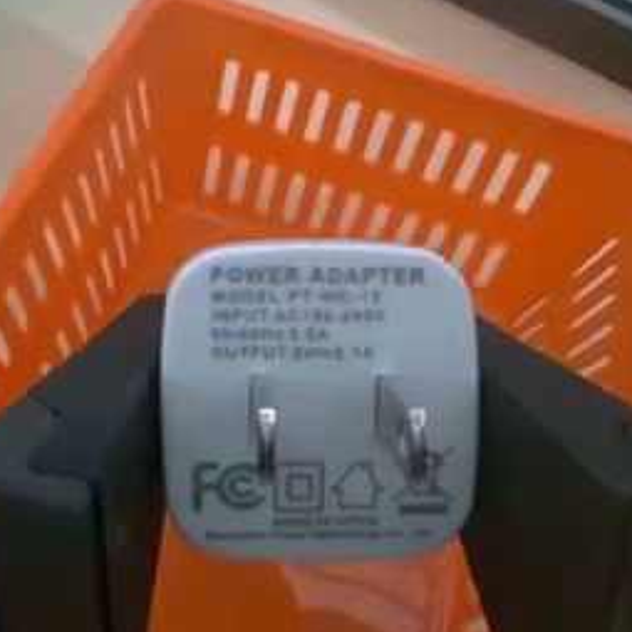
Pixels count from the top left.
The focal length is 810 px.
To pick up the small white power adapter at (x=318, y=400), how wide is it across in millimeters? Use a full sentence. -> The width of the small white power adapter at (x=318, y=400) is 33mm.
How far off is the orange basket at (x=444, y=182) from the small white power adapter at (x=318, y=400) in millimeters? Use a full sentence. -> Between the small white power adapter at (x=318, y=400) and the orange basket at (x=444, y=182), the distance is 114mm.
